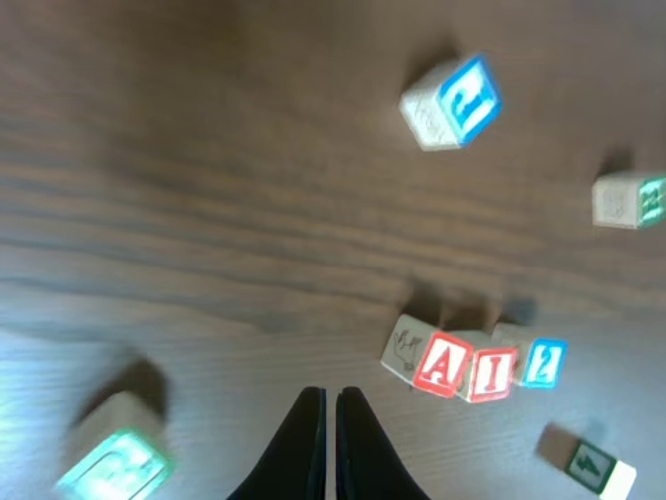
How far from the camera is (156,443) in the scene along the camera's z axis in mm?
173

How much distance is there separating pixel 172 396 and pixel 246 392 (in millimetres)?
34

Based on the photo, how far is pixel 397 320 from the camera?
251 mm

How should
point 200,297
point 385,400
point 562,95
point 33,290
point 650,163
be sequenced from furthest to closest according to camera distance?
point 650,163 > point 562,95 > point 385,400 > point 200,297 > point 33,290

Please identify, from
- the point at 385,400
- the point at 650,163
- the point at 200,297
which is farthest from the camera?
the point at 650,163

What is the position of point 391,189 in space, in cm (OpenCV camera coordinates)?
(3.0, -3.1, 23.5)

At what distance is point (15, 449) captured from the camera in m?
0.176

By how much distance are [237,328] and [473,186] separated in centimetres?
15.3

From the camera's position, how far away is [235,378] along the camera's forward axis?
213 millimetres

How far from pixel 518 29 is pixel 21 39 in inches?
9.57

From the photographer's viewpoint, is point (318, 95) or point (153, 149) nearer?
point (153, 149)

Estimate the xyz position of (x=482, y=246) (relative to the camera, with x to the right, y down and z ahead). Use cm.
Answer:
(8.9, -0.2, 27.0)

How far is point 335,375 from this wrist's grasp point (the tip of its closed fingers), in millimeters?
146

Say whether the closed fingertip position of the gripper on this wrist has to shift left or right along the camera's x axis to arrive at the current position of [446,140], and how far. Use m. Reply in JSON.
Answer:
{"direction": "right", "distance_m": 0.058}

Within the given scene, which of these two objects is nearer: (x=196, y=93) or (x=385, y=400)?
(x=196, y=93)

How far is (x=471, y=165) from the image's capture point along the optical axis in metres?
0.256

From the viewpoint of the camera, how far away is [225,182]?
19.7 cm

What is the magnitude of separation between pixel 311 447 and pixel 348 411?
0.045 feet

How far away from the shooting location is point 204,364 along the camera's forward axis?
8.09 inches

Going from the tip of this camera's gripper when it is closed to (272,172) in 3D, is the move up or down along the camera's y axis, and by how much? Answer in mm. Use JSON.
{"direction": "up", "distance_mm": 69}

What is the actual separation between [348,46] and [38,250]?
0.160m

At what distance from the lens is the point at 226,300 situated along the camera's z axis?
205 millimetres

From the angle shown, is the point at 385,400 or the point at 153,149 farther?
the point at 385,400

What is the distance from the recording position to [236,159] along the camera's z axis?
19.7cm

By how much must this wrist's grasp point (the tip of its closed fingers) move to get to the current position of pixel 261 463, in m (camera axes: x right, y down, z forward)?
(-0.008, -0.004, -0.032)

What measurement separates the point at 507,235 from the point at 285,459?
0.245 metres

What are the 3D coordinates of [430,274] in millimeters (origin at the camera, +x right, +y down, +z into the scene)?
(55, 14, 255)
